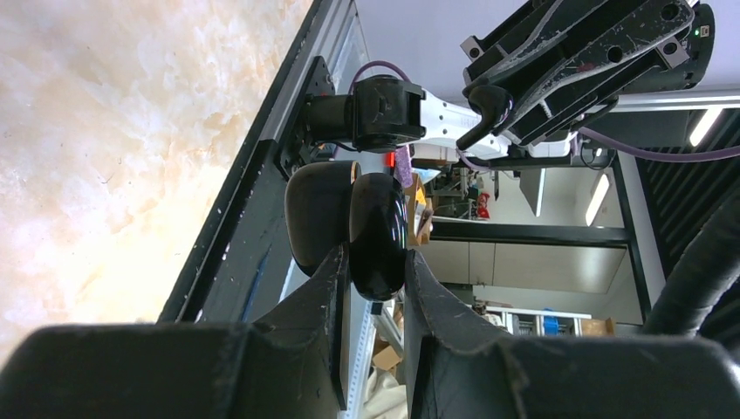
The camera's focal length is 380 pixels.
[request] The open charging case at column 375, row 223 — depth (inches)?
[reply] The open charging case at column 375, row 223 sits about 5.1 in away.
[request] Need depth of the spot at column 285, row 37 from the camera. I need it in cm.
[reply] Depth: 45.7 cm.
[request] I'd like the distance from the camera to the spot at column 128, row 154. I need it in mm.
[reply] That's 254 mm.
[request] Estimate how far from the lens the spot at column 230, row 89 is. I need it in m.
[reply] That's 0.359 m.
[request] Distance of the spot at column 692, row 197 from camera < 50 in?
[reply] Nope
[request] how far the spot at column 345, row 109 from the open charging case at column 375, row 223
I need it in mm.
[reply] Around 363 mm.
